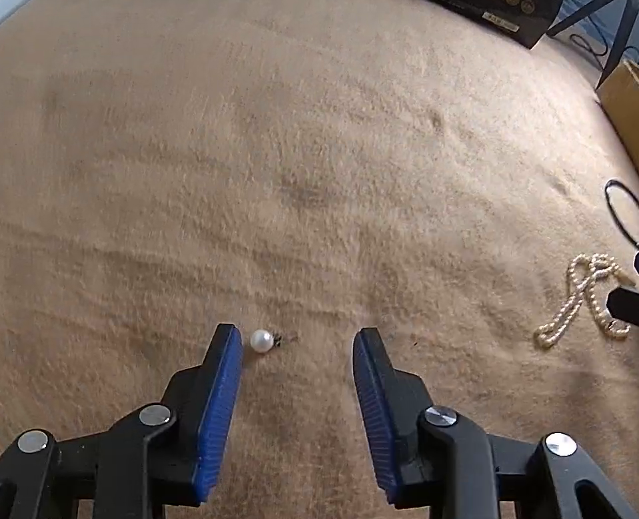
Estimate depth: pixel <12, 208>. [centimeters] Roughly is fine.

Roughly 14cm

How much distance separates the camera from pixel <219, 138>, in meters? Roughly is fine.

Roughly 0.19m

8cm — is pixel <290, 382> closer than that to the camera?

No

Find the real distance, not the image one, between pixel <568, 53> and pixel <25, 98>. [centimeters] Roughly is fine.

Roughly 61cm

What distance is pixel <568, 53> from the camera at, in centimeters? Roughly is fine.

Roughly 44cm

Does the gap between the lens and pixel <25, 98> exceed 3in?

Yes

